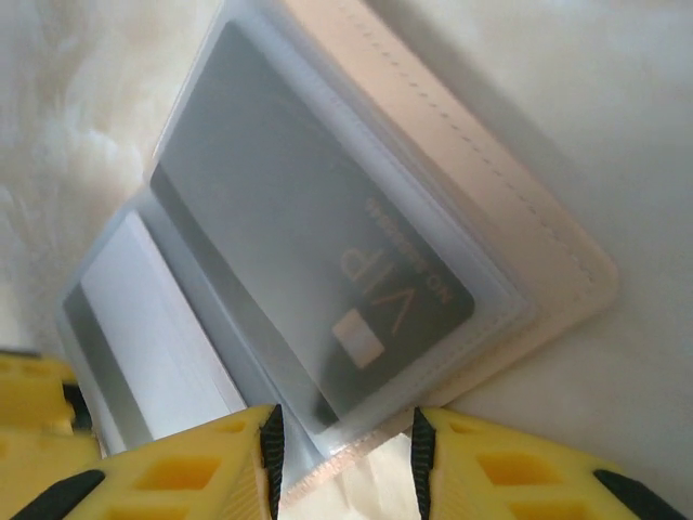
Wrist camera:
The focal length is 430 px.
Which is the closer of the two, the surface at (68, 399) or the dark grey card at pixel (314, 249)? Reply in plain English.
Looking at the surface at (68, 399) and the dark grey card at pixel (314, 249), what sits nearer the lens is the dark grey card at pixel (314, 249).
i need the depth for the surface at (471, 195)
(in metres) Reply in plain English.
Seen from the camera, the surface at (471, 195) lies at a depth of 0.081 m.
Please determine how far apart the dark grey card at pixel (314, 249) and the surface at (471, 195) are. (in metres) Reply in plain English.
Going straight from the dark grey card at pixel (314, 249) to the surface at (471, 195) covers 0.037 m.
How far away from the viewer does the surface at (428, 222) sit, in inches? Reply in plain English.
The distance from the camera to the surface at (428, 222) is 3.3 in.
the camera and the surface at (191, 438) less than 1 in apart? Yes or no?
No.
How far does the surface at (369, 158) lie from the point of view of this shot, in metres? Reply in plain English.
In camera coordinates, the surface at (369, 158) has a depth of 0.089 m.
